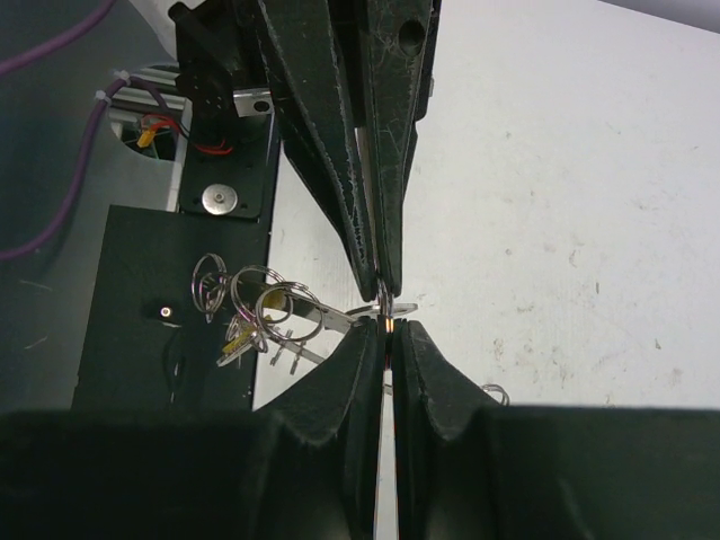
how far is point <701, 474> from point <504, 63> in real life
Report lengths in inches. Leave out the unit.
23.7
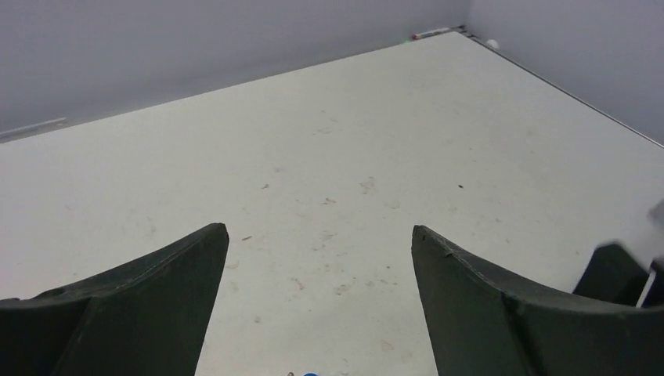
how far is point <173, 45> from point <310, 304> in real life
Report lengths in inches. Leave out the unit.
20.9
